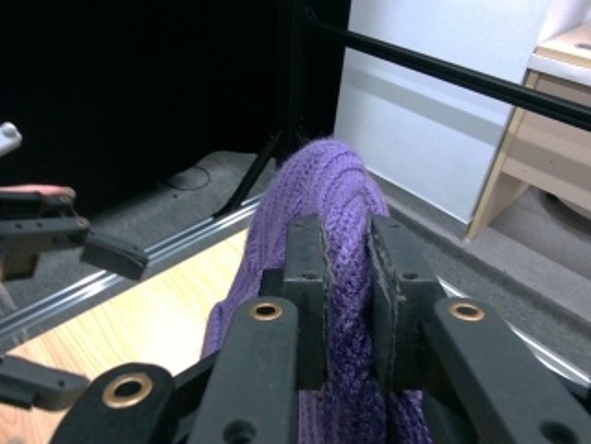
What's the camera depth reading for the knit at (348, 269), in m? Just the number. 0.10
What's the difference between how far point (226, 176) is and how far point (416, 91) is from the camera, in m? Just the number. 0.44
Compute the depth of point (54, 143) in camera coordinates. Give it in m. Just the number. 1.30
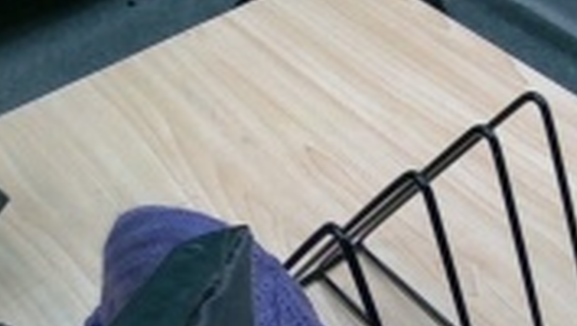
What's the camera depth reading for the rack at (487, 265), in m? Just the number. 0.40
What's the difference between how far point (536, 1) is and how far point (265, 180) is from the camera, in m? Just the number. 1.15
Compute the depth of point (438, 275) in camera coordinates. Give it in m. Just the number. 0.40
